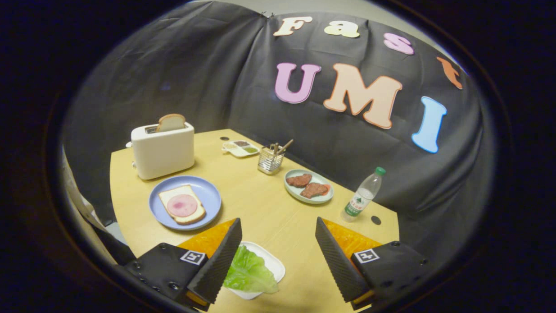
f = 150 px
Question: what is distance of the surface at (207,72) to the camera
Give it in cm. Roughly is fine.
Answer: 79 cm.

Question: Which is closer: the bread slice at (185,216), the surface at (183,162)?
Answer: The bread slice at (185,216).

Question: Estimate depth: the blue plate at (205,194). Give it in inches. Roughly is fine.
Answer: 15 in.

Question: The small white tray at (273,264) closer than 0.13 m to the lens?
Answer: No.

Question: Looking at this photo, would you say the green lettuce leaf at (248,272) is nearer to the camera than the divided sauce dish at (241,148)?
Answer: Yes.

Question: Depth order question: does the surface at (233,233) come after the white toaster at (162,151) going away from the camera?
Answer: No.

